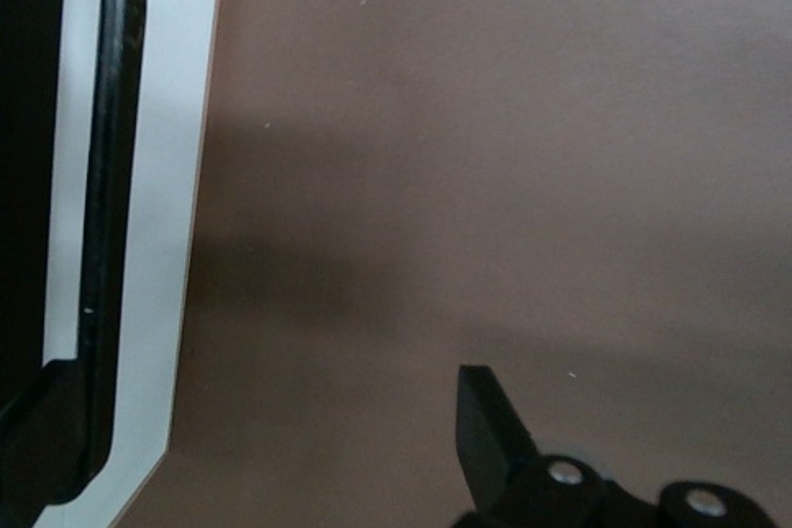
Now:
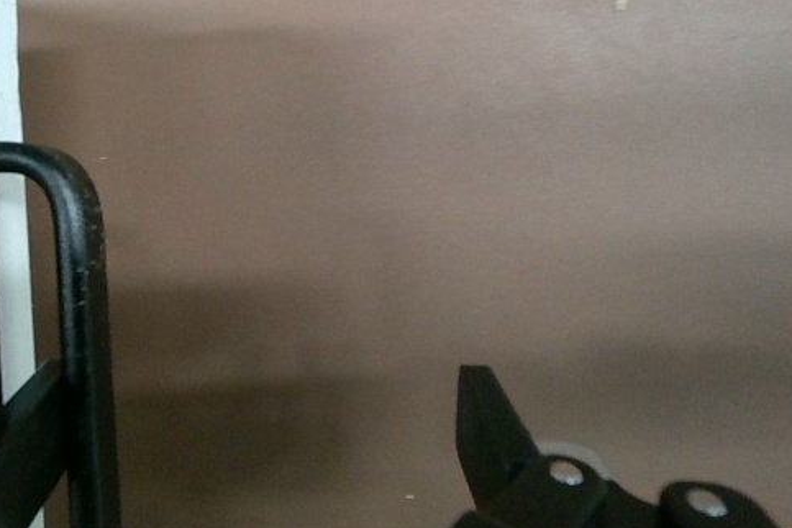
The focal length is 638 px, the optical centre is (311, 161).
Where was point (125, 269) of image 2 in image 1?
[359, 113]
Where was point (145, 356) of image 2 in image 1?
[359, 195]
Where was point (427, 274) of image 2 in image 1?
[650, 186]
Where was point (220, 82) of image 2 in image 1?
out of view
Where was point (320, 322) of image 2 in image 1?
[531, 204]
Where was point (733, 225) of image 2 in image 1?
out of view
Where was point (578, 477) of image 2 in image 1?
on the gripper
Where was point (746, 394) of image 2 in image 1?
out of view
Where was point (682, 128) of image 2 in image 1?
out of view
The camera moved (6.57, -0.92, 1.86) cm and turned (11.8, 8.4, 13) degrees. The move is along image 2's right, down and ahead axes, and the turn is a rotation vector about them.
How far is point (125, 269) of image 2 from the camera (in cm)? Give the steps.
Match in image 1: (359, 113)
Lens distortion: small
Corrected for the turn = (359, 113) rotated by (-11.8, -8.4, -13) degrees = (269, 245)
Shift in x = 269 - 125 = 144 px
Pixels from centre = 269 - 311 = -42 px
Depth = (focal length × move right - pixels from centre × move ahead) / shift = (638 × 6.57 - (-42) × 1.86) / 144 = (4191.66 - (-78.12)) / 144 = 4269.78 / 144 = 29.7 cm
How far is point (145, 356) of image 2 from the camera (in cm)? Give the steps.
Match in image 1: (359, 195)
Lens distortion: small
Corrected for the turn = (359, 195) rotated by (-11.8, -8.4, -13) degrees = (288, 328)
Shift in x = 288 - 145 = 143 px
Pixels from centre = 288 - 311 = -23 px
Depth = (focal length × move right - pixels from centre × move ahead) / shift = (638 × 6.57 - (-23) × 1.86) / 143 = (4191.66 - (-42.78)) / 143 = 4234.44 / 143 = 29.6 cm
